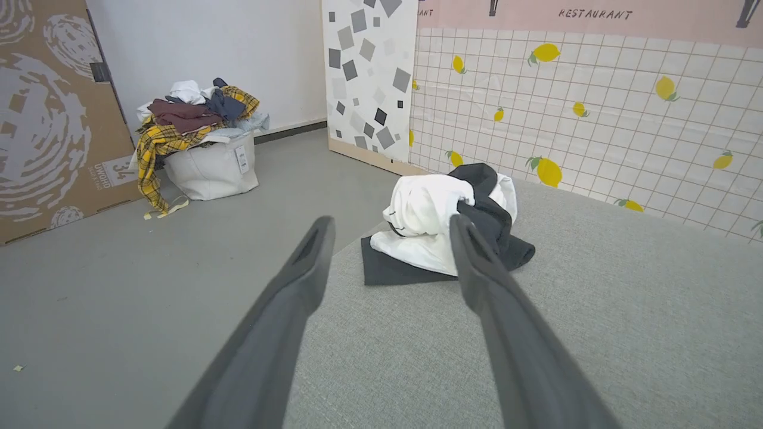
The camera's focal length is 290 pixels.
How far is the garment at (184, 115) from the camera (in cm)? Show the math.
True span ~ 10.5 cm
Opposite edges: (182, 133), (186, 104)
Span in pixels = sqrt((186 - 182)**2 + (133 - 104)**2) = 29 px
Depth = focal length * true span / span in pixels = 290 * 10.5 / 29 = 105.0 cm
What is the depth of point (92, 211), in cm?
113.8
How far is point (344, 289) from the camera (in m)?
0.316
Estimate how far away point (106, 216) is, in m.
1.146
